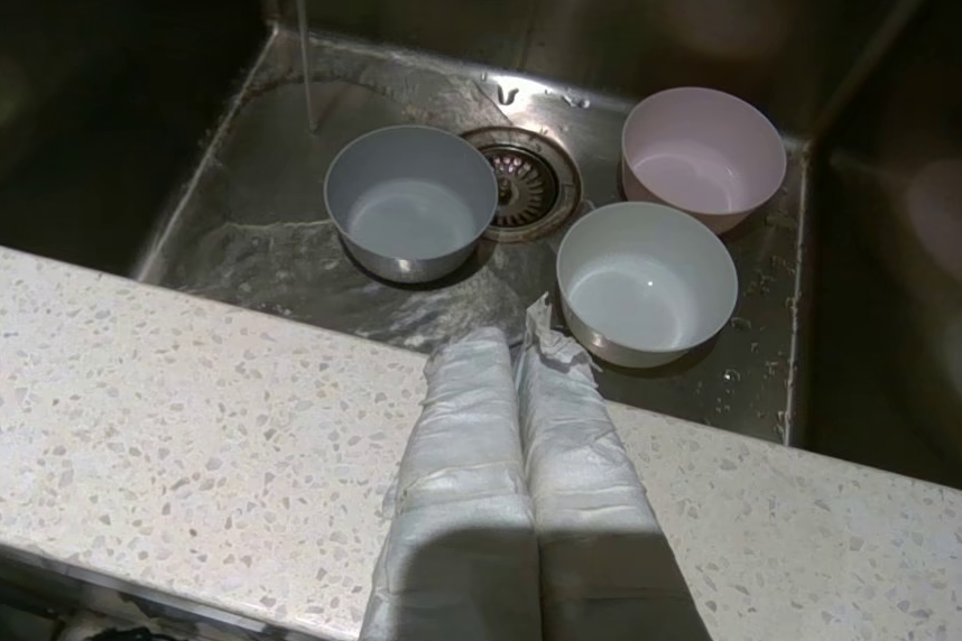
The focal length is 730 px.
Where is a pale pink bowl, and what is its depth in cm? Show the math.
Pixel: (703, 151)
Edge pixels: (624, 125), (781, 185)
Size in pixels = √((781 − 624)² + (185 − 125)²) = 168 px
True size ≈ 12.6 cm
Distance from the camera = focal length × true size / size in pixels = 730 × 12.6 / 168 = 54.8 cm
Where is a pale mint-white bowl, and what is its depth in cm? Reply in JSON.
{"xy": [646, 278], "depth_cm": 52.1}
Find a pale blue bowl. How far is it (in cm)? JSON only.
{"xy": [409, 201], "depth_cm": 54.9}
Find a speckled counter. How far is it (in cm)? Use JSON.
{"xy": [55, 377], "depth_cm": 23.0}
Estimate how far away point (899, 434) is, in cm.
37.8
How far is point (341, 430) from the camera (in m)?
0.23
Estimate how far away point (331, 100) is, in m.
0.60
